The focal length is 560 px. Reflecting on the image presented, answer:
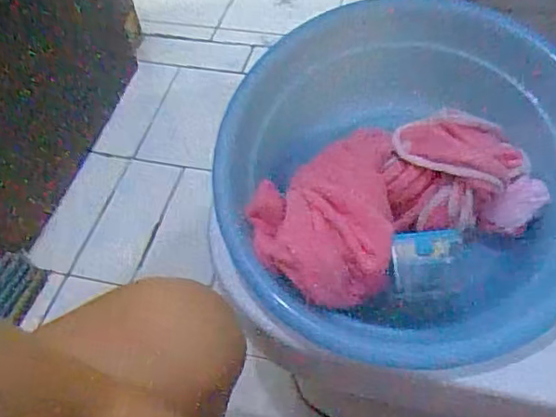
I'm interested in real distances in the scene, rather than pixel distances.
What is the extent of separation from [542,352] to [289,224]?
24.9cm

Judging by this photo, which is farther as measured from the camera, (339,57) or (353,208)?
(339,57)

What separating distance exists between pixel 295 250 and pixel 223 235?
0.246 feet

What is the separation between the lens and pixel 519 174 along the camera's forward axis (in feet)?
1.80

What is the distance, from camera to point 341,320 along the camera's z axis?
0.53 metres

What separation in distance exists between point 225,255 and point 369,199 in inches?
5.88

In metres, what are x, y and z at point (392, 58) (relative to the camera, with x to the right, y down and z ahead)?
(0.122, -0.160, 0.600)

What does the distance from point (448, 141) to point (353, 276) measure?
6.49 inches

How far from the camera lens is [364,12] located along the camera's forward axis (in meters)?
0.58

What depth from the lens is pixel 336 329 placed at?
1.709 ft

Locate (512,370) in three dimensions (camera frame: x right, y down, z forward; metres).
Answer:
(0.202, 0.140, 0.485)

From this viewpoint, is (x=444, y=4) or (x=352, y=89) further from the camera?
(x=352, y=89)

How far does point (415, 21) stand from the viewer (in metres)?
0.55

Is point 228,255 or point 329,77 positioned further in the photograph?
point 329,77

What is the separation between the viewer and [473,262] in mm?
508

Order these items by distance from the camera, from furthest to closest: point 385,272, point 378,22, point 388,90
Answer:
point 388,90
point 378,22
point 385,272

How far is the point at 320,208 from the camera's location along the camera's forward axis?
1.752ft

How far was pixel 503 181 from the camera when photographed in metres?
0.53

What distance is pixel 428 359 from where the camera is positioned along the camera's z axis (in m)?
0.50

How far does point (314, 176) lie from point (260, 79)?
201 mm

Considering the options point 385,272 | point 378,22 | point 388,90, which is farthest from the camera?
point 388,90

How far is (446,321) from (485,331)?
0.113 feet

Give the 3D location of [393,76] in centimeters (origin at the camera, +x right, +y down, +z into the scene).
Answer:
(12.7, -14.5, 62.2)
